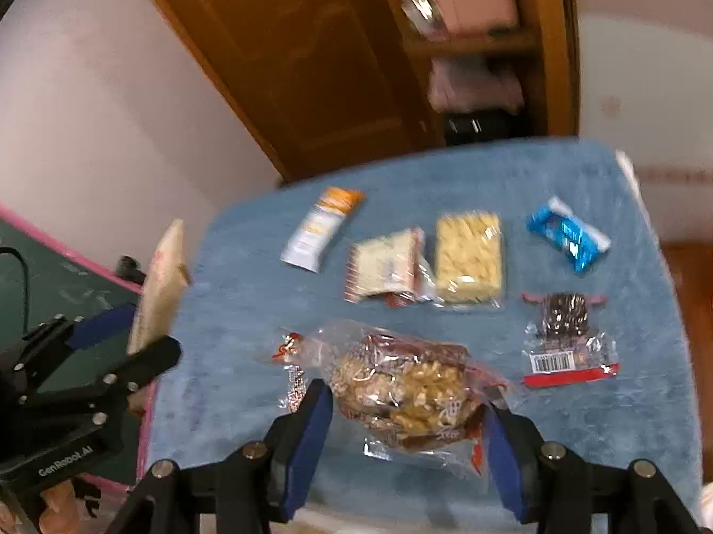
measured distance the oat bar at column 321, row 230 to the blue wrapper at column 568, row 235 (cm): 28
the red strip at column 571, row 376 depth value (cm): 24
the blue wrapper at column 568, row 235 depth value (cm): 28
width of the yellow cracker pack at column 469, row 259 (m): 0.06
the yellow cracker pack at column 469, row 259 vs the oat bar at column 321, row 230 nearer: yellow cracker pack
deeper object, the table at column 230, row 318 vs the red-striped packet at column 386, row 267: table
